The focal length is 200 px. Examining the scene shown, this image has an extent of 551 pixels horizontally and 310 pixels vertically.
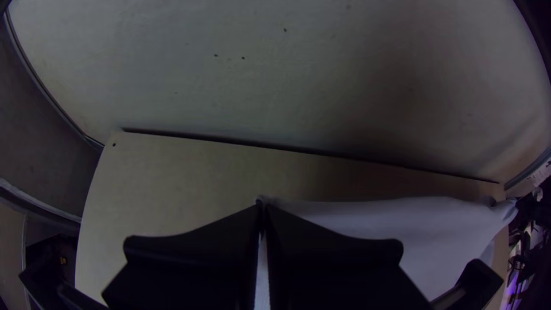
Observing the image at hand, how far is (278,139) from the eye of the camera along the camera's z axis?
29.3cm

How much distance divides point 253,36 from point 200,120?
0.15 metres

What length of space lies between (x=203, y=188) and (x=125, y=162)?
14.4 cm

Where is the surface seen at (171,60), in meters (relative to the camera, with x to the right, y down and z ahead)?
(-0.100, -0.106, 0.182)

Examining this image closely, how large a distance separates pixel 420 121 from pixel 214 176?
30.2 cm

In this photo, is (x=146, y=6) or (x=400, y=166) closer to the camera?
(x=146, y=6)

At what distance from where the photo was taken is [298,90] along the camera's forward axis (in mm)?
209

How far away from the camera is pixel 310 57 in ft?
0.56

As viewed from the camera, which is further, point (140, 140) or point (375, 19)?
point (140, 140)

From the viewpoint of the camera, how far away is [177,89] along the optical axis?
0.723ft

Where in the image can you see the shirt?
(425, 221)

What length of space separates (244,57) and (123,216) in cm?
26.7

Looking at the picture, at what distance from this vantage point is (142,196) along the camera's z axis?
243 millimetres

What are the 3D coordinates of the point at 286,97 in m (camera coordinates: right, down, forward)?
(0.027, -0.069, 0.221)

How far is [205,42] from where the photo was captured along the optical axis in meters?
0.16

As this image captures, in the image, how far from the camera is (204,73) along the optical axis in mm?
199

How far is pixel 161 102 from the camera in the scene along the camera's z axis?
0.797ft

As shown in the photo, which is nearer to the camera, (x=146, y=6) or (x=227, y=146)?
(x=146, y=6)
